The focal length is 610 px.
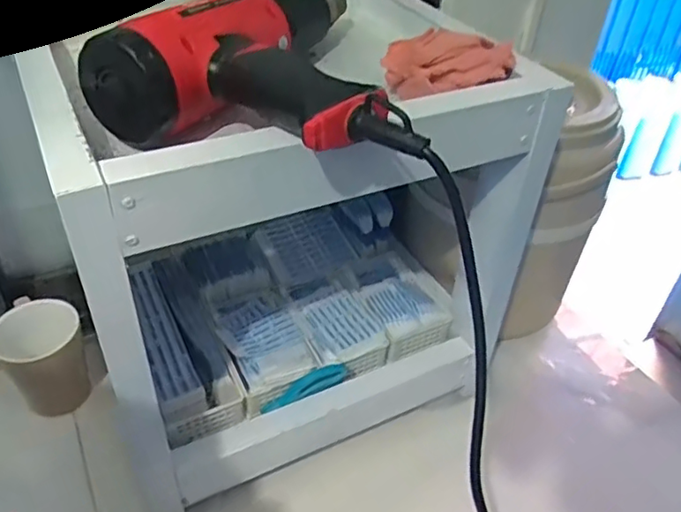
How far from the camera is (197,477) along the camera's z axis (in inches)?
20.29

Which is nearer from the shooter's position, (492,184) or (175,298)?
(492,184)

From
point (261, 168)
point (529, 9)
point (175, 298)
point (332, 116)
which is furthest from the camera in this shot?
point (529, 9)

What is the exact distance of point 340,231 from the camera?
0.72 meters

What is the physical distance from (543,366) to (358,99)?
0.47 m

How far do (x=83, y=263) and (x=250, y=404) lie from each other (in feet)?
0.85

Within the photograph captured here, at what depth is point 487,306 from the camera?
59.3cm

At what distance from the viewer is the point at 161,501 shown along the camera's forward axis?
0.53 m

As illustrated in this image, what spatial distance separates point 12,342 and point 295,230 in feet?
1.03

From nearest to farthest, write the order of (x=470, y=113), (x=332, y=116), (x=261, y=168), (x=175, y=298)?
1. (x=332, y=116)
2. (x=261, y=168)
3. (x=470, y=113)
4. (x=175, y=298)

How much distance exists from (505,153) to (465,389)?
0.27 metres

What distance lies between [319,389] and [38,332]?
285 millimetres

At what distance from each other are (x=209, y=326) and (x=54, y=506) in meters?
0.24

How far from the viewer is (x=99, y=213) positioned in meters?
0.33

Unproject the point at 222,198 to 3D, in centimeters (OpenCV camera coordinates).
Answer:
(-7.1, -3.5, 37.1)

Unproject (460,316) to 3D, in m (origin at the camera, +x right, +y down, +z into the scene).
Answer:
(0.122, 0.061, 0.622)

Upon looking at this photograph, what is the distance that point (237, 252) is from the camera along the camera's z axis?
67.2 cm

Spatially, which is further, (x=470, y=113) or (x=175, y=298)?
(x=175, y=298)

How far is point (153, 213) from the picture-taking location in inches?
13.69

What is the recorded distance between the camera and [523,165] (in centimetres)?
48.1

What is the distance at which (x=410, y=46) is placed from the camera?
46.6 centimetres

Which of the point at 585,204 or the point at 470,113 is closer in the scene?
the point at 470,113

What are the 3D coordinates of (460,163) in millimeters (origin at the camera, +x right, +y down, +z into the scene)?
(105, -81, 541)
